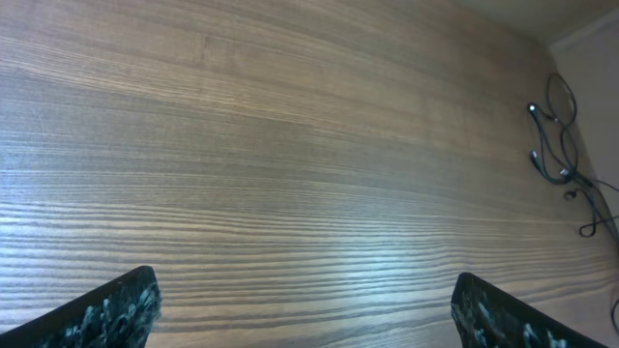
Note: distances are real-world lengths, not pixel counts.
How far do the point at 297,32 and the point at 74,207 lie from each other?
1.182 ft

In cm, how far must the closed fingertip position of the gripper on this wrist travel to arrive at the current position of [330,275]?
29.2

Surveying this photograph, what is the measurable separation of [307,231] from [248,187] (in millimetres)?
88

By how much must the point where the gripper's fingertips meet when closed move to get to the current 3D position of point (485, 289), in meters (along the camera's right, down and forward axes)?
(0.046, -0.004, -0.015)

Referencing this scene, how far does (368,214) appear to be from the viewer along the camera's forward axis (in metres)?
0.425

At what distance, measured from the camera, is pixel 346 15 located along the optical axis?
0.527 m

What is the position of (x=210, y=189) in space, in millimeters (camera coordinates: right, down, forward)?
(-108, 16, 339)

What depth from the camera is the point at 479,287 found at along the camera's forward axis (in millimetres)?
83

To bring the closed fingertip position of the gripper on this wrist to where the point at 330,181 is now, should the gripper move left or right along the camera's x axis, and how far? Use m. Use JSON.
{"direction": "right", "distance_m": 0.027}

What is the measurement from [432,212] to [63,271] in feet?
1.493

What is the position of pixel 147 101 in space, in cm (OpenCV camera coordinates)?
(-17.5, -7.8, 33.6)

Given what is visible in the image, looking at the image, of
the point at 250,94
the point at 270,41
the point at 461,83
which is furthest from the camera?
the point at 461,83

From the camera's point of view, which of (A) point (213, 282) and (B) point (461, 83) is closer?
(A) point (213, 282)

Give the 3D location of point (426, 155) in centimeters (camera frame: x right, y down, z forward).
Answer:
(19.0, -3.2, 51.4)

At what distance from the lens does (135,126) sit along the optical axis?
32.3 cm

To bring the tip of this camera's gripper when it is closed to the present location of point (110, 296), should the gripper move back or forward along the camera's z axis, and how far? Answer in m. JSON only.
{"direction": "back", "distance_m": 0.022}

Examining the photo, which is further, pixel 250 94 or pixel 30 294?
pixel 250 94

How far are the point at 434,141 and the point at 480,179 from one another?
11.7 centimetres

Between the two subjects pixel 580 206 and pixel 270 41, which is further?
pixel 580 206

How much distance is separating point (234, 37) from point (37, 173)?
0.878 ft

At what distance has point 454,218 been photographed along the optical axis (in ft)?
1.643

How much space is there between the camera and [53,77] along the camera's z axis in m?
0.302

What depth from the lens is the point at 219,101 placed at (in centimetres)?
37.4

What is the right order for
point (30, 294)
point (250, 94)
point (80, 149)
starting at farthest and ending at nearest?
point (250, 94) > point (80, 149) > point (30, 294)

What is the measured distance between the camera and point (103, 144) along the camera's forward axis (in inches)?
11.98

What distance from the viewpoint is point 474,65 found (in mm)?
672

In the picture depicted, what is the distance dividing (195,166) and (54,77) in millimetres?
157
